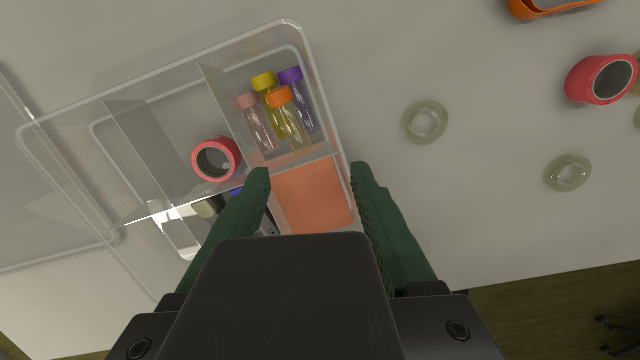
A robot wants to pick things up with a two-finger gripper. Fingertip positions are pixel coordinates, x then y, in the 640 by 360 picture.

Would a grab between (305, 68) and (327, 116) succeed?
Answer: No

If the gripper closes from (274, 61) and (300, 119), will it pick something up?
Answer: Yes

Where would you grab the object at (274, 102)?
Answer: [[273, 76], [290, 112]]

